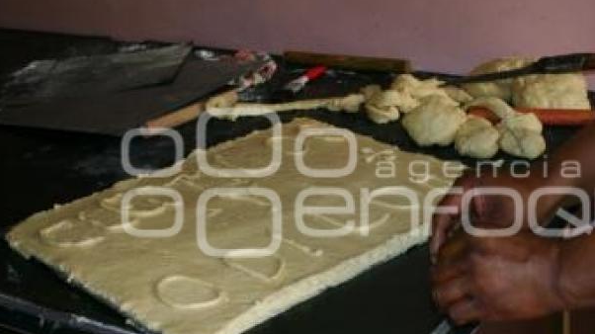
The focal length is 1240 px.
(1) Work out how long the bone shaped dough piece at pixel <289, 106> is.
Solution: approximately 0.22 m
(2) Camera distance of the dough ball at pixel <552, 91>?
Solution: approximately 1.71 m
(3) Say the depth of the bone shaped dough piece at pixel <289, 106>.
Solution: approximately 1.79 m
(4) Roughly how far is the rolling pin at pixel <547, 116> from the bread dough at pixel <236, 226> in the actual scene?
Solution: approximately 0.47 m
